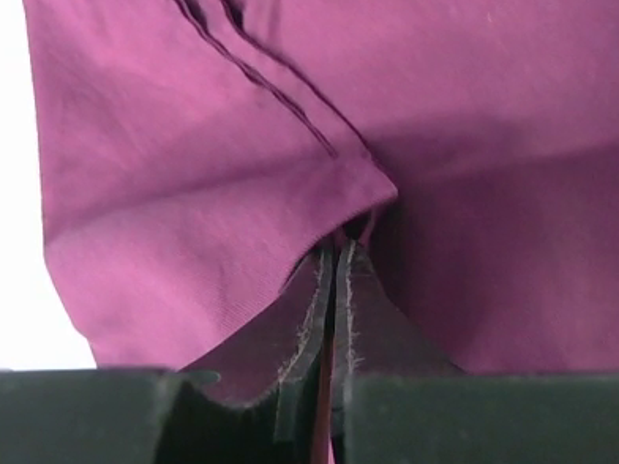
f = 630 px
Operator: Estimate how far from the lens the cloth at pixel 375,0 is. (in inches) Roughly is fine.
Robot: 7 inches
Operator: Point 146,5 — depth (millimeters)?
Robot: 250 millimeters
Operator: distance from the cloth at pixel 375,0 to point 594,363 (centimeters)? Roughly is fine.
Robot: 12 centimeters
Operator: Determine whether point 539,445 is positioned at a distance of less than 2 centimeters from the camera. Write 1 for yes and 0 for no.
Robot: 0
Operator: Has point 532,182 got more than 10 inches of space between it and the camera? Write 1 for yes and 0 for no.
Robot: 0
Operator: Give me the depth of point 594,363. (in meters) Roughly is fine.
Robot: 0.16 meters
